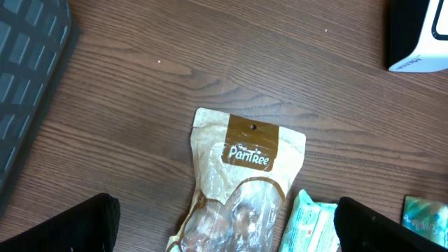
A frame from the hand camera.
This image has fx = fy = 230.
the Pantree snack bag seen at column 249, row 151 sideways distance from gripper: Right 3 cm
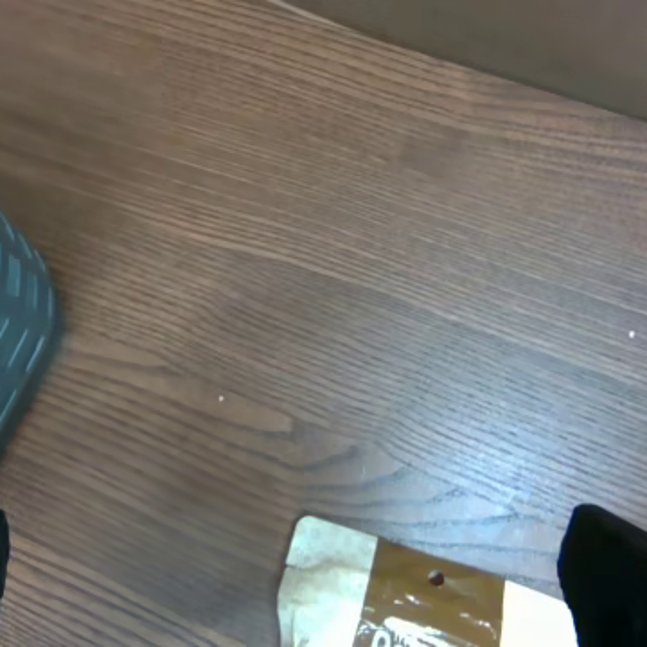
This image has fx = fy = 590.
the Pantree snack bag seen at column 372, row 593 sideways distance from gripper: Right 5 cm
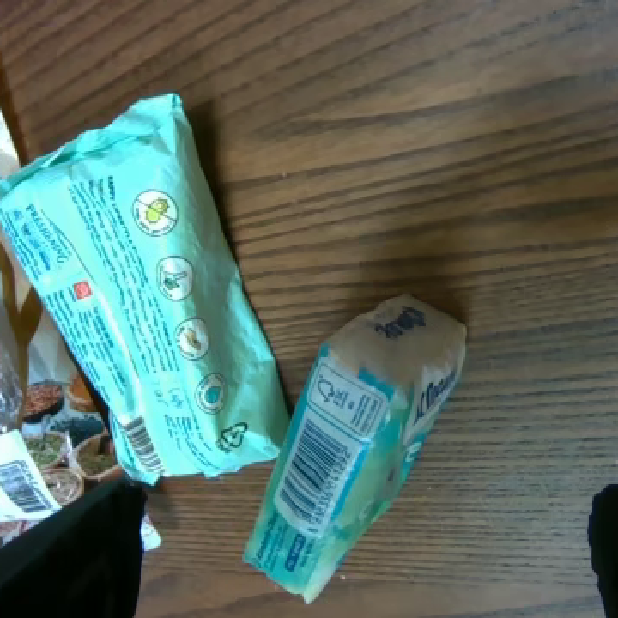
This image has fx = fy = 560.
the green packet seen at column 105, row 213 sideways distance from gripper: Left 8 cm
